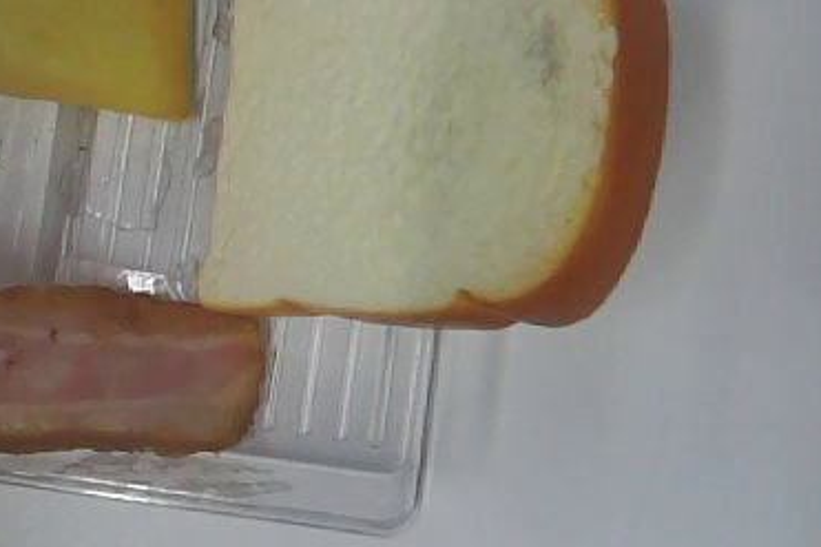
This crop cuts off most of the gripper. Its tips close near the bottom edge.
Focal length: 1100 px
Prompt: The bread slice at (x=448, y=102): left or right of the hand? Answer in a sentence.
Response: Horizontally, the bread slice at (x=448, y=102) is offset from the gripper to the right.

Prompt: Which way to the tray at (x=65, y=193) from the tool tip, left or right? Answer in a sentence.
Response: With respect to the fingers, the tray at (x=65, y=193) is located on the left.

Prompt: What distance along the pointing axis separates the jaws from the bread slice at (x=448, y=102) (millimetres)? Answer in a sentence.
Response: The fingertips would come level with the bread slice at (x=448, y=102) after a forward move of 156 millimetres.

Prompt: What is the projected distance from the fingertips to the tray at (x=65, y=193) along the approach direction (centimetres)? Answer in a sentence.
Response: Looking down the gripper's axis, the fingertips are behind the tray at (x=65, y=193) by 21.9 centimetres.

